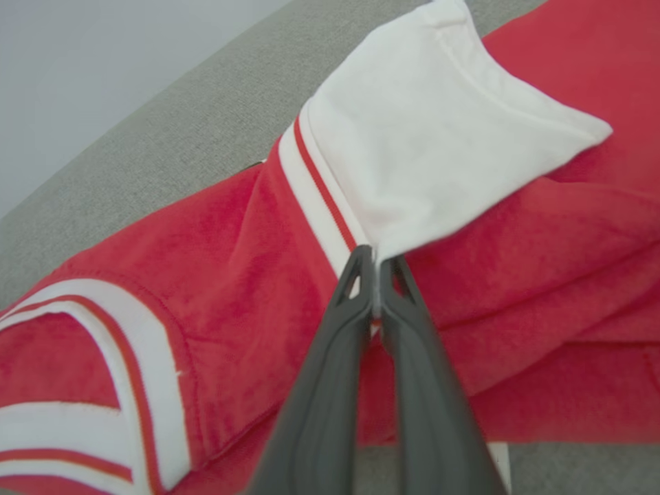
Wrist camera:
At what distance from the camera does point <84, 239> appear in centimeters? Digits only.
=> 17.7
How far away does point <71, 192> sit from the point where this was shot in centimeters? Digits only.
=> 20.6
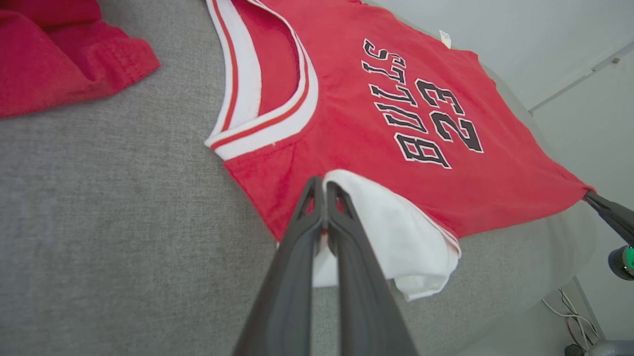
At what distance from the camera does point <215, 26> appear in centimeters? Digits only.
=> 14.9
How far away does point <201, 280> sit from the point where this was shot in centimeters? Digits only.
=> 10.1
